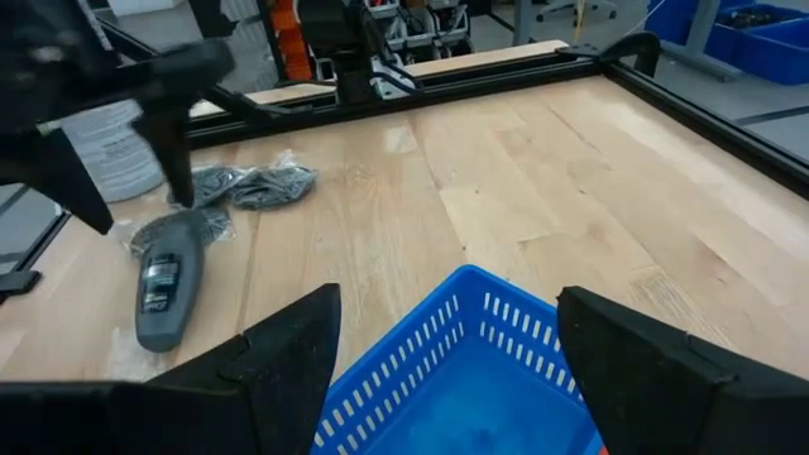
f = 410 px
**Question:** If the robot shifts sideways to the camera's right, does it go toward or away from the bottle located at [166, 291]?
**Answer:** Away from

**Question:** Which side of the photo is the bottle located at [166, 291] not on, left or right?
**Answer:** Right

